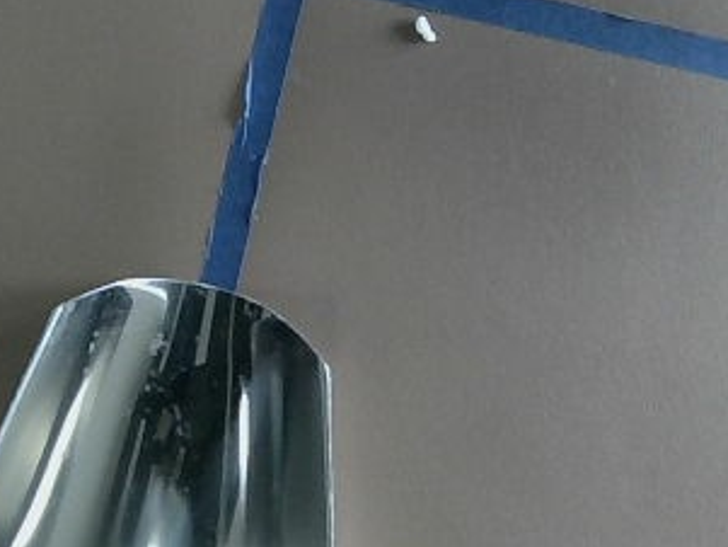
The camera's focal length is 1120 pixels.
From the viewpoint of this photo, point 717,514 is 30.9 cm away.
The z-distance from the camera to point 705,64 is 30.8 cm.
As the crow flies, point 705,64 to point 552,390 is 9.6 cm.
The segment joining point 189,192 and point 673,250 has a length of 13.0 cm.
